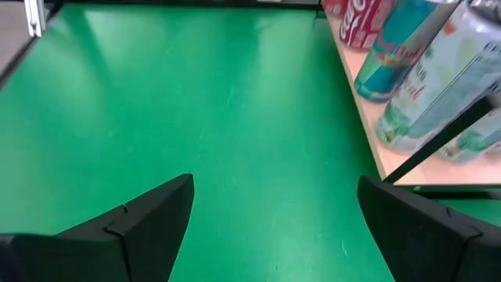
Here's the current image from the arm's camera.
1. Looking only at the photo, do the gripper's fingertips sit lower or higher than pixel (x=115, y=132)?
lower
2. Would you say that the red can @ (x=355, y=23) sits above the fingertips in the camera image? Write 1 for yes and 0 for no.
1
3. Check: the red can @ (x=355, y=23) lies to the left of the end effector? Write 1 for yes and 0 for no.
0
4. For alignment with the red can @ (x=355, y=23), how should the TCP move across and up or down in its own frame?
right 0.142 m / up 0.090 m
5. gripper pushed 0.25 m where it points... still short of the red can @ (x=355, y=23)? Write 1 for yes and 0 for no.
1
